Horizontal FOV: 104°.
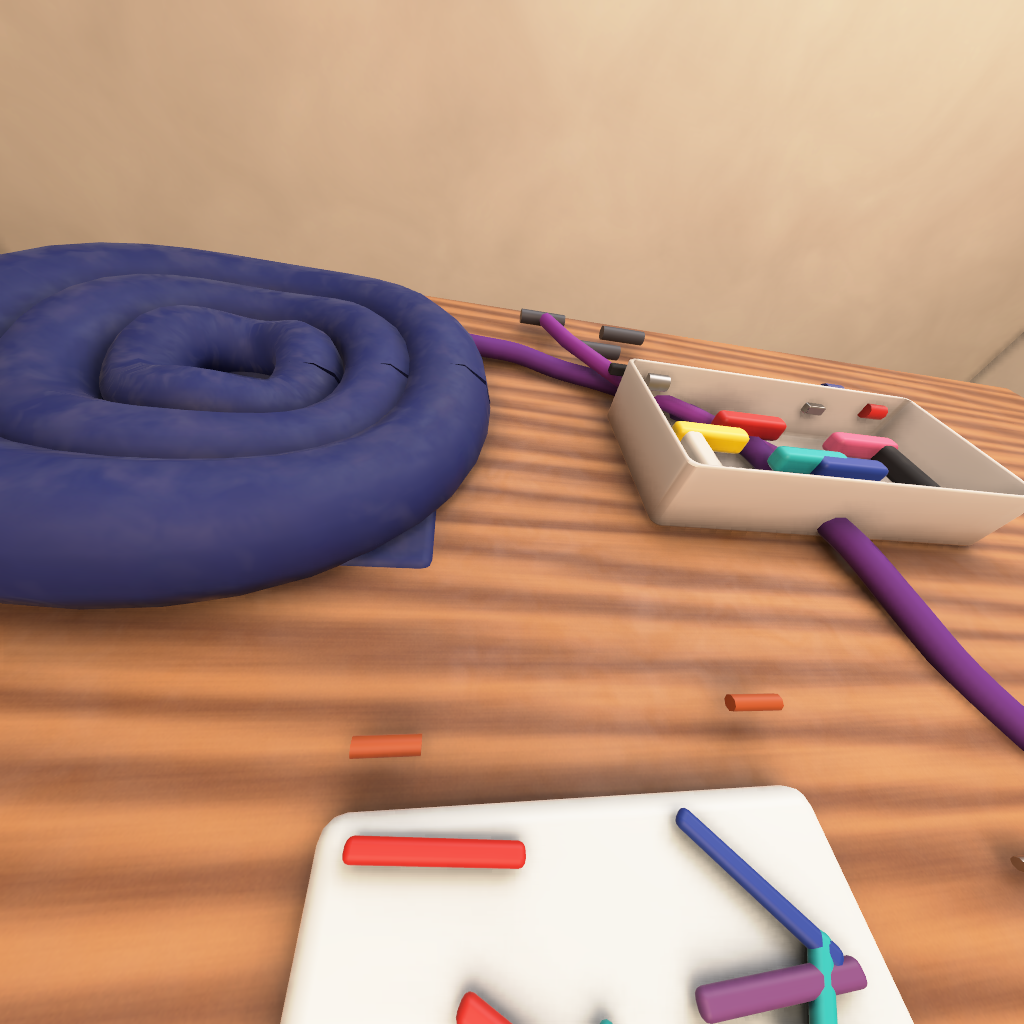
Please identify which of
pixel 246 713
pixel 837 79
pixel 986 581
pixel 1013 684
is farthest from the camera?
pixel 837 79

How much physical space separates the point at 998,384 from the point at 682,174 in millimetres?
1684

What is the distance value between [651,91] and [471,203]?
532 mm

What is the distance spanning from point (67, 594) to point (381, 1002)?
28.4 centimetres

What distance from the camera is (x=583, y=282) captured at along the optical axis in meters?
1.341

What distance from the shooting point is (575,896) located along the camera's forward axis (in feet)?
0.656

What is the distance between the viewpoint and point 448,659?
0.299m

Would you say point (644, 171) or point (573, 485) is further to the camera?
point (644, 171)

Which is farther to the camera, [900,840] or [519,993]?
[900,840]

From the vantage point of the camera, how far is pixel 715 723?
30.1cm

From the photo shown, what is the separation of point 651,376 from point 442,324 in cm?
28.2

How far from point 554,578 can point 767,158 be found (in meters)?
1.497

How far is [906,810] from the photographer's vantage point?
0.282m

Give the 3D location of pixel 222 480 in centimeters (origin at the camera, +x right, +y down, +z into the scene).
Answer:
(-20.1, -2.2, 27.4)

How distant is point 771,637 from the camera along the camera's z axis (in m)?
0.364

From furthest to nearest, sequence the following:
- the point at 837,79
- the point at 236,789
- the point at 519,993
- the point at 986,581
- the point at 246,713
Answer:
1. the point at 837,79
2. the point at 986,581
3. the point at 246,713
4. the point at 236,789
5. the point at 519,993

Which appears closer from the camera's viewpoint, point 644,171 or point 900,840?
point 900,840

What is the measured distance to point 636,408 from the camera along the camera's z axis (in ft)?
1.595

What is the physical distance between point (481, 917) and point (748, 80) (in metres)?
1.670

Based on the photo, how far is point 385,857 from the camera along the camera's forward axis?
0.620 ft

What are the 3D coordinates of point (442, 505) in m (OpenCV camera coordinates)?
(-0.071, -0.007, 0.405)

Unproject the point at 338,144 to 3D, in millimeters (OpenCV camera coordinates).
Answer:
(-462, -979, 1051)

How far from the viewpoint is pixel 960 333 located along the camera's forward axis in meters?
1.577
